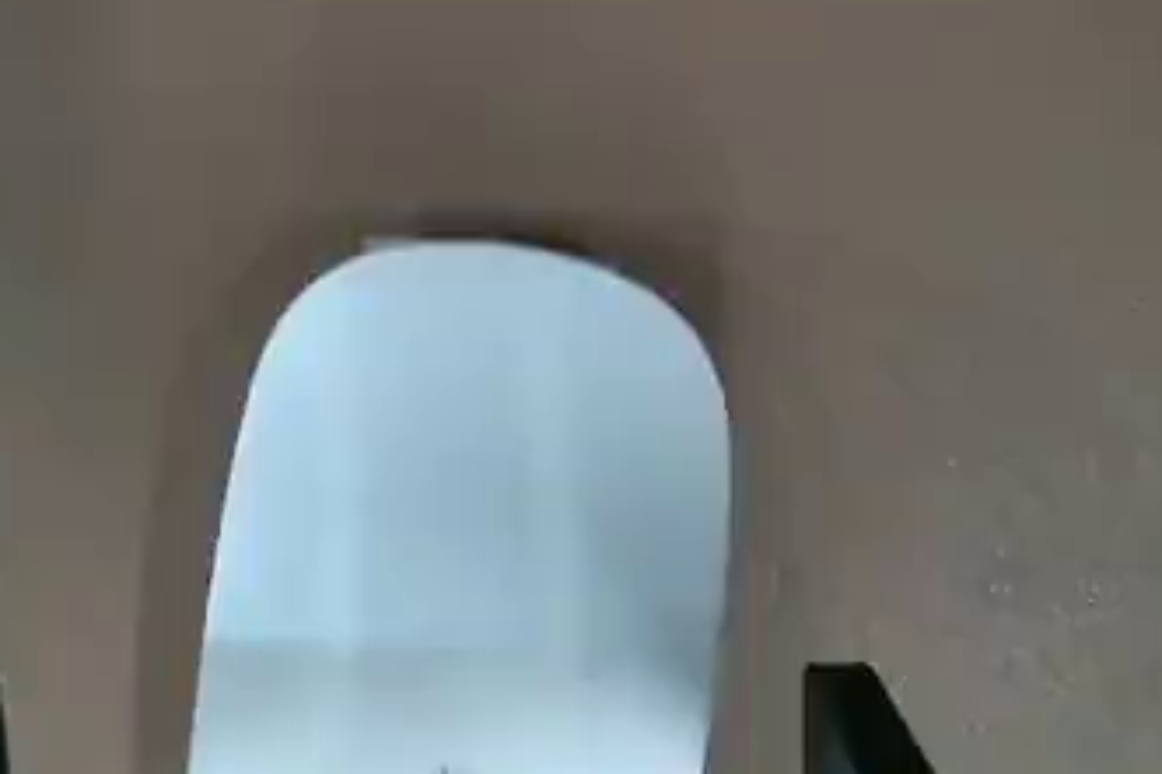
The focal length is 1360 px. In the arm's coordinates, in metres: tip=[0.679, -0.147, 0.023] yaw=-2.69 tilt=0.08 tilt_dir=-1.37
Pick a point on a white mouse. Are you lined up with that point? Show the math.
White mouse: at (456, 621)
Going straight down, the gripper lands at: (416, 680)
Gap right in the image ≈ 0.005 m
Gap up in the image ≈ 0.008 m
Image right, in the arm's axes = (cos(yaw), sin(yaw)) = (cos(-2.69), sin(-2.69)) = (-0.900, -0.436)
Image up, in the arm's axes = (-sin(yaw), cos(yaw)) = (0.436, -0.900)
Move = gap right × image right + gap up × image up = 0.005 × (-0.900, -0.436) + 0.008 × (0.436, -0.900) = (-0.001, -0.009) m
Target = tip + move = (0.679, -0.147) + (-0.001, -0.009) = (0.678, -0.156) m
Distance to move = √((-0.001)² + (-0.009)²) = 0.009 m
Lined up (within 0.02 m)? 0.009 < 0.02, so yes
